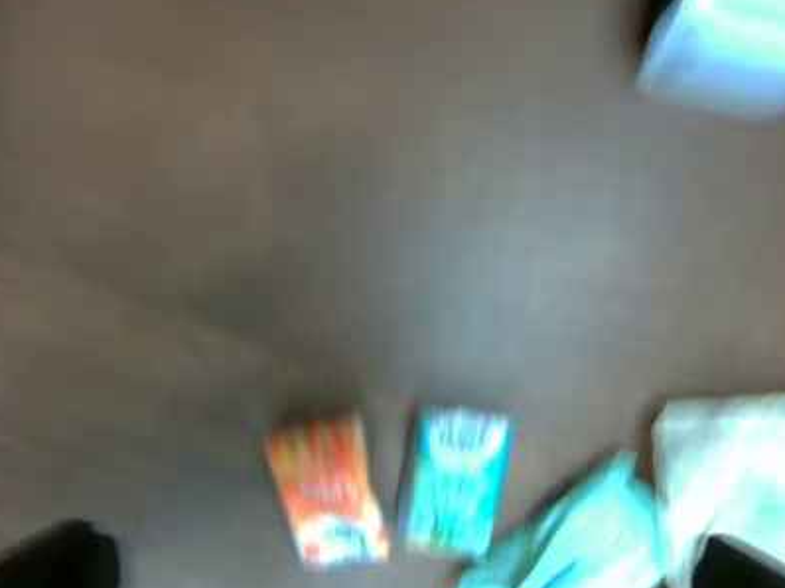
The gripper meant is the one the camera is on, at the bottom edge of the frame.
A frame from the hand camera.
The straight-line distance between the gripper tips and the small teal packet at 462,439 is 245 millimetres.
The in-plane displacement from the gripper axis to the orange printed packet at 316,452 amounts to 44 millimetres to the left and 129 millimetres down.
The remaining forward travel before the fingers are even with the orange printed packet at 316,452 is 202 millimetres.
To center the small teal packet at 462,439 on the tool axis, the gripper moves 32 millimetres to the right and 125 millimetres down.
